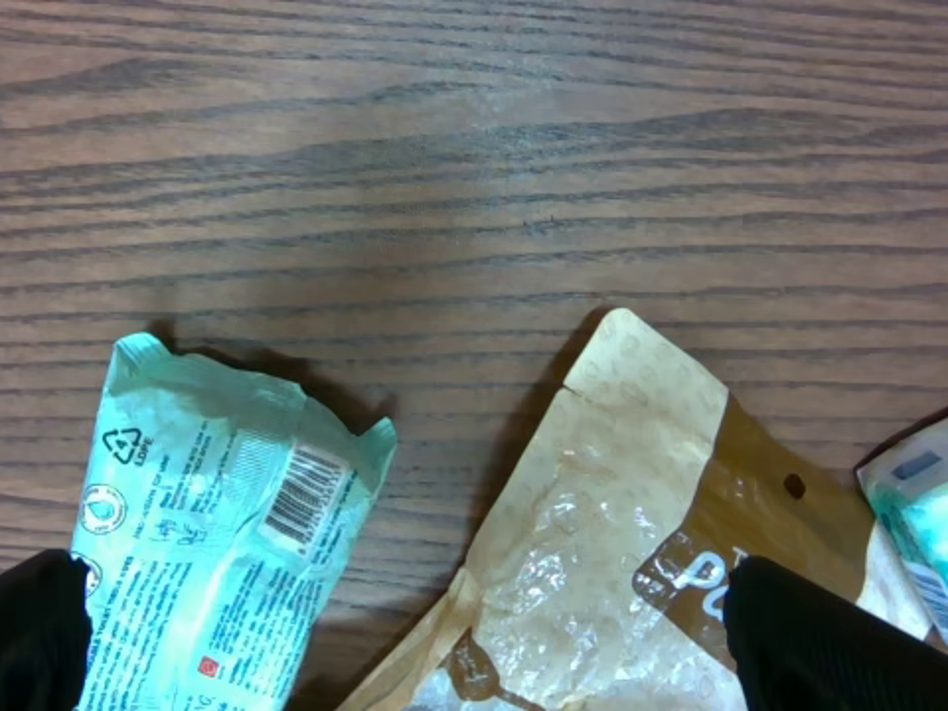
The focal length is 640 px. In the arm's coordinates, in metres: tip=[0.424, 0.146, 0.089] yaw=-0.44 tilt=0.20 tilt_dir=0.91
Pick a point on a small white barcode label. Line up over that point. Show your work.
Small white barcode label: pixel (318, 473)
Spot straight below the gripper: (407, 399)
Gap right in the picture ≈ -0.023 m
Gap up in the picture ≈ -0.014 m
Picture right, in the arm's axes = (cos(yaw), sin(yaw)) = (cos(-0.44), sin(-0.44)) = (0.905, -0.426)
Picture up, in the arm's axes = (-sin(yaw), cos(yaw)) = (0.426, 0.905)
Move = gap right * picture right + gap up * picture up = -0.023 * (0.905, -0.426) + (-0.014) * (0.426, 0.905) = (-0.027, -0.003) m
Goal = tip + move = (0.424, 0.146) + (-0.027, -0.003) = (0.397, 0.143) m
Distance to move = sqrt((-0.027)^2 + (-0.003)^2) = 0.027 m
Lined up before moving (within 0.02 m)? 0.027 >= 0.02, so no
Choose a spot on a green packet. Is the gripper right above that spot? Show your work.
Green packet: pixel (232, 480)
Spot straight below the gripper: (407, 399)
Gap right in the picture ≈ -0.046 m
Gap up in the picture ≈ -0.016 m
Picture right, in the arm's axes = (cos(yaw), sin(yaw)) = (cos(-0.44), sin(-0.44)) = (0.905, -0.426)
Picture up, in the arm's axes = (-sin(yaw), cos(yaw)) = (0.426, 0.905)
Move = gap right * picture right + gap up * picture up = -0.046 * (0.905, -0.426) + (-0.016) * (0.426, 0.905) = (-0.048, 0.005) m
Goal = tip + move = (0.424, 0.146) + (-0.048, 0.005) = (0.376, 0.151) m
Distance to move = sqrt((-0.048)^2 + 0.005^2) = 0.048 m
Lined up (within 0.02 m)? 0.048 >= 0.02, so no
